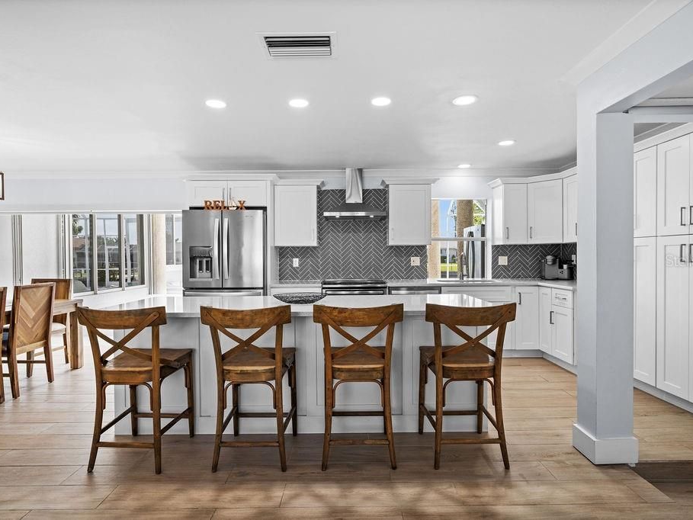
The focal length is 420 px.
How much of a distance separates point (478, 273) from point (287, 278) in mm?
2666

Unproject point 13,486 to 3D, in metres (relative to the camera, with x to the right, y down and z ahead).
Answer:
(-1.83, 1.24, 2.29)

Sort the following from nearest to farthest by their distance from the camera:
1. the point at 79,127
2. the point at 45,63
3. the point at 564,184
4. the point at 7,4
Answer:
the point at 7,4
the point at 45,63
the point at 79,127
the point at 564,184

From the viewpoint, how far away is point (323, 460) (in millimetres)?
2379

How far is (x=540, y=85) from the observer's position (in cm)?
286

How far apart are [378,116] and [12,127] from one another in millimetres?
3251

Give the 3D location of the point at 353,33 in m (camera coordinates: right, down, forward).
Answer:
(0.04, -1.19, 2.18)

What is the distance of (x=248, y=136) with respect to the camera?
4.05 metres

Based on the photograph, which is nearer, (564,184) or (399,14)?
(399,14)

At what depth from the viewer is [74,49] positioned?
2.32 meters

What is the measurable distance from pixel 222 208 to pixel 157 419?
10.2 feet

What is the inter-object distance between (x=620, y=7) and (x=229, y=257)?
4.22 meters

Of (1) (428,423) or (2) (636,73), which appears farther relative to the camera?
(1) (428,423)

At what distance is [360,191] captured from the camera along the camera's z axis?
5449 mm

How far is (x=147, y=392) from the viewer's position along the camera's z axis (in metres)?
2.95

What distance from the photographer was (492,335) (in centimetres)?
373

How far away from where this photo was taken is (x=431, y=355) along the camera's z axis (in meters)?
2.56

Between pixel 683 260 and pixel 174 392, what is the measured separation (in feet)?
12.9

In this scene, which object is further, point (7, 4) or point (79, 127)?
point (79, 127)

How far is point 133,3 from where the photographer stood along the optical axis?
192cm

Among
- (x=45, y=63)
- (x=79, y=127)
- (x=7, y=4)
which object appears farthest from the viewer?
(x=79, y=127)

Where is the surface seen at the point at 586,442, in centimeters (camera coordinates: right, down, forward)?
(146, 111, 253)

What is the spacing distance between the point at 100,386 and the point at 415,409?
200cm
